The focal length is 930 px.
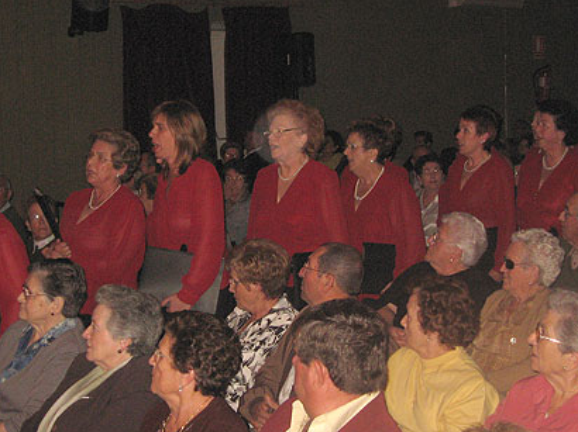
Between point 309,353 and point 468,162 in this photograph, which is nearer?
point 309,353

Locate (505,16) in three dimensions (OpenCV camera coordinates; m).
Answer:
(2.66, -2.46, 11.23)

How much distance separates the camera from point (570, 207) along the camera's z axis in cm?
402

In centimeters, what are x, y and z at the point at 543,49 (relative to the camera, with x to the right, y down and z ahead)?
(320, -209, 1150)

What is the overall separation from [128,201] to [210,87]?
19.4ft

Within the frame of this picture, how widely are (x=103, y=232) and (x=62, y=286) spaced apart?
0.47 m

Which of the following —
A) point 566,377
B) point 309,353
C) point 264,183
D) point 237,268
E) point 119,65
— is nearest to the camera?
point 309,353

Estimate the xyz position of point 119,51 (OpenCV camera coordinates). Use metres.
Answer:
(-1.65, -1.61, 9.07)

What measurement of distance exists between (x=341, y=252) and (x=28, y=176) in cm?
590

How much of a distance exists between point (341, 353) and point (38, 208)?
135 inches

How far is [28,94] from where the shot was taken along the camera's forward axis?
28.4 feet

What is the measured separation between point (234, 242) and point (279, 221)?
8.78ft

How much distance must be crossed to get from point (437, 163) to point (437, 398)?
13.3ft

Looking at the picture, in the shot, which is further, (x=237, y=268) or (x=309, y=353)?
(x=237, y=268)

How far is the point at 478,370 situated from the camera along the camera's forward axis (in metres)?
2.88

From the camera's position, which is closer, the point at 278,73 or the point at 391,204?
the point at 391,204

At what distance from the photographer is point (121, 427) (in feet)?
9.32

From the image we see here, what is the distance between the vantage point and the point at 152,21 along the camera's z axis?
9.16m

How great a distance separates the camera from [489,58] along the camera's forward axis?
36.5ft

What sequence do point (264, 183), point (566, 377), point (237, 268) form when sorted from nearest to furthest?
1. point (566, 377)
2. point (237, 268)
3. point (264, 183)

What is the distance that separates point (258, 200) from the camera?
13.5ft

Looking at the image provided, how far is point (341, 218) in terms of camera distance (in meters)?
3.95

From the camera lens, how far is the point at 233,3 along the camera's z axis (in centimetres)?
953
